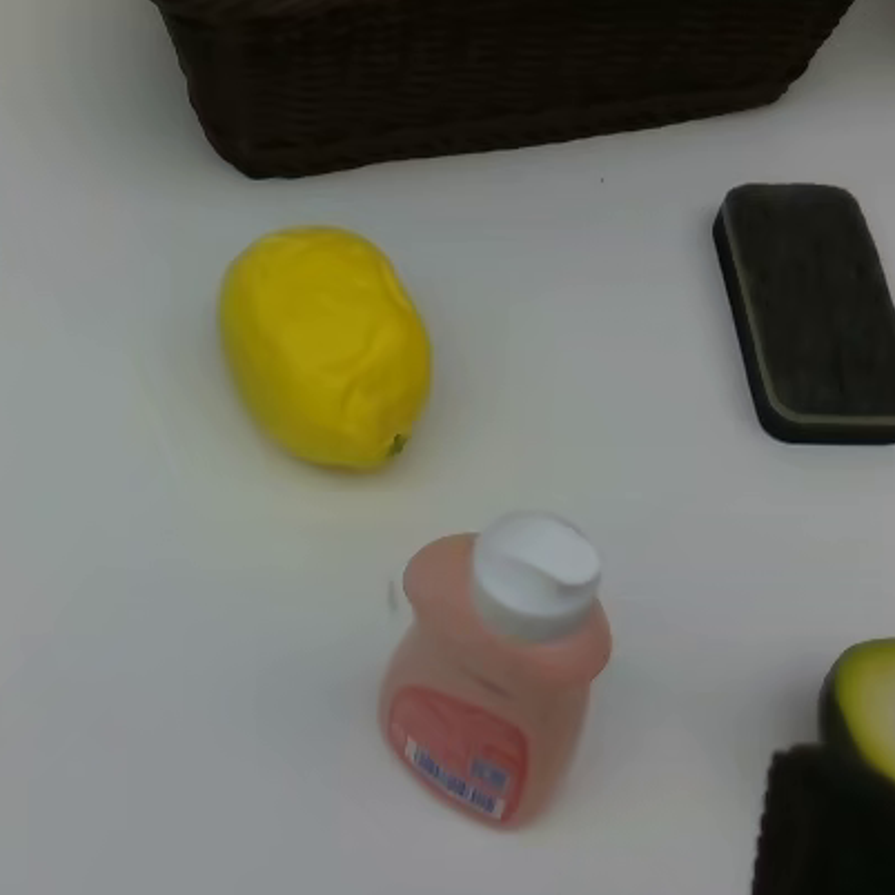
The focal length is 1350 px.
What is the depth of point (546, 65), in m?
0.485
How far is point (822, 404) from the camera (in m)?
0.438
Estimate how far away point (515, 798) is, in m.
0.357
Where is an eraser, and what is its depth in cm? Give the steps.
Pixel: (813, 312)
Edges: (738, 333), (889, 297)
Size in the image = √((889 − 738)² + (333 − 297)²) = 155 px
Real size ≈ 5.5 cm
Distance = focal length × real size ÷ size in the image = 1350 × 5.5 ÷ 155 = 47.9 cm
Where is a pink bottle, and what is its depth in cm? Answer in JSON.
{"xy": [495, 671], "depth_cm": 33.2}
